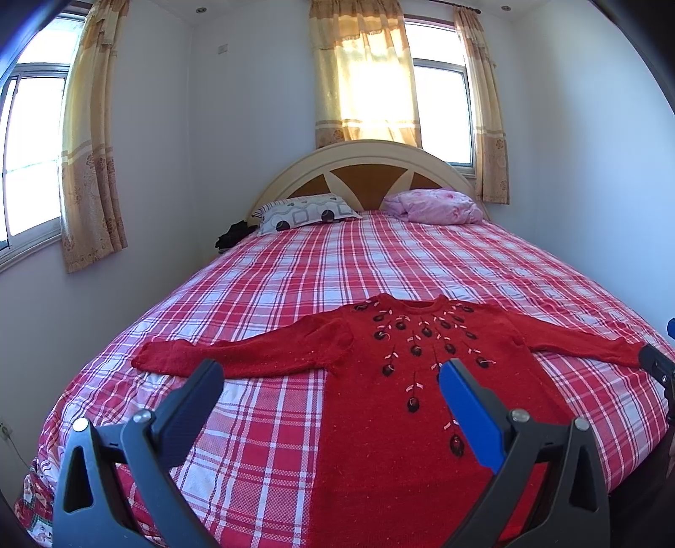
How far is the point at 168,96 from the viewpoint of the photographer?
4.291 feet

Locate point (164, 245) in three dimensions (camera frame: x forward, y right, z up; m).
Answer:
(1.561, -1.190, 0.296)

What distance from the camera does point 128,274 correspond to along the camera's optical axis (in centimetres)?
120.6

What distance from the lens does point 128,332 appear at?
1.715 ft

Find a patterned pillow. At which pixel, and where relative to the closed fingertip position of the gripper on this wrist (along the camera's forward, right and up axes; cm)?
(304, 213), offset (133.4, -15.1, 46.7)

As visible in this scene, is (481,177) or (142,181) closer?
(142,181)

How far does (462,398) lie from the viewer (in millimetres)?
86

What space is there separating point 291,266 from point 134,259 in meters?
1.15

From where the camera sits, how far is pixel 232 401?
344 mm

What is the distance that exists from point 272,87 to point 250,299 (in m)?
1.88

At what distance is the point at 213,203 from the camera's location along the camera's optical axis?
197.9 centimetres

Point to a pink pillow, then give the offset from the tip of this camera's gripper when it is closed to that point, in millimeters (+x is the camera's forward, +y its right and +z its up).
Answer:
(434, 207), offset (1258, 619, 506)

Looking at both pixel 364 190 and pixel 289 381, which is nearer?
pixel 289 381

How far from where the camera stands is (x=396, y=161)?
1.70 m

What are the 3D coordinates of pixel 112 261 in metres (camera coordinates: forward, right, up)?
(1.069, -1.232, 0.143)

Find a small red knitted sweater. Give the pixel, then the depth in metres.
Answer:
(414, 379), 0.362 metres

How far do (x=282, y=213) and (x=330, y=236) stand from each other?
16.07 inches

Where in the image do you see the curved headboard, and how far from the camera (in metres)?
[362, 168], 1.750 metres

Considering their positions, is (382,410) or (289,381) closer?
(382,410)

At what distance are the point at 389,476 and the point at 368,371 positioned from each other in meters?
0.18

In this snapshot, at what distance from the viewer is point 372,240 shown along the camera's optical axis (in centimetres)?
111.6
